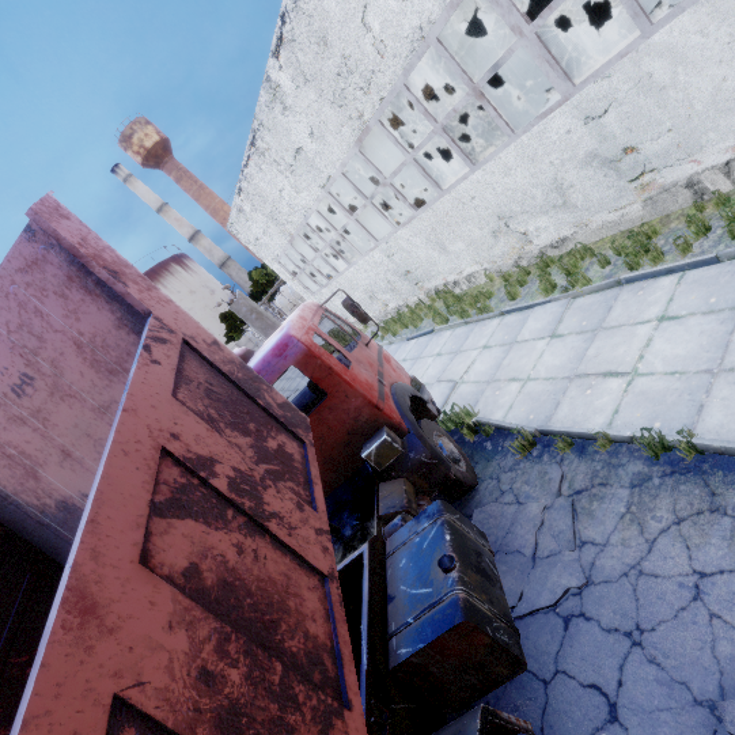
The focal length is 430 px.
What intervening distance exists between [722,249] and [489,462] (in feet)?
14.8

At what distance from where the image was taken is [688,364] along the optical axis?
203 inches

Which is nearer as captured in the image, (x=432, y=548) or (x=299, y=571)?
(x=299, y=571)

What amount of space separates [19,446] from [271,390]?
247cm

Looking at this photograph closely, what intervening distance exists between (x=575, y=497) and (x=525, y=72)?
19.9 meters

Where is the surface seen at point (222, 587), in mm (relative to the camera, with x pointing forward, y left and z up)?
(2138, 692, -1051)

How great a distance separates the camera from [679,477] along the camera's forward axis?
4.34 m

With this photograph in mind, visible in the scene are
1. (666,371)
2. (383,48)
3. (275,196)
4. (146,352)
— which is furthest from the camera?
(275,196)

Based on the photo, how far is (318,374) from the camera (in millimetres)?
5434

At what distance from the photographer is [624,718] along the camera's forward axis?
345 cm

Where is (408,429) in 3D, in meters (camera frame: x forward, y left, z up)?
(5.79, -0.55, -0.82)

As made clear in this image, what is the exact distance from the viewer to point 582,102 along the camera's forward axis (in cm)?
698

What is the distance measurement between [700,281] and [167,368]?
22.2 ft

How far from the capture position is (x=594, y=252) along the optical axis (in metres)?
8.49

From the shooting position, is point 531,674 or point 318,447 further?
point 318,447

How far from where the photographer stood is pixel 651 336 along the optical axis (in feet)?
19.5

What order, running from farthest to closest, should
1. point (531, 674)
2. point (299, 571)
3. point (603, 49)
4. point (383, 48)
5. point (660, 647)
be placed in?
1. point (603, 49)
2. point (383, 48)
3. point (531, 674)
4. point (660, 647)
5. point (299, 571)

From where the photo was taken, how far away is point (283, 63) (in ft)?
33.9

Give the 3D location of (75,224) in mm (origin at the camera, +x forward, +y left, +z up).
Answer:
(3289, 2183, 1074)

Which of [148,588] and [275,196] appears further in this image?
[275,196]

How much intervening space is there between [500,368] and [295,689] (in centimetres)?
728

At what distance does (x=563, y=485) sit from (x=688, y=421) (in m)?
1.57

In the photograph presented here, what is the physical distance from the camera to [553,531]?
5.07 meters
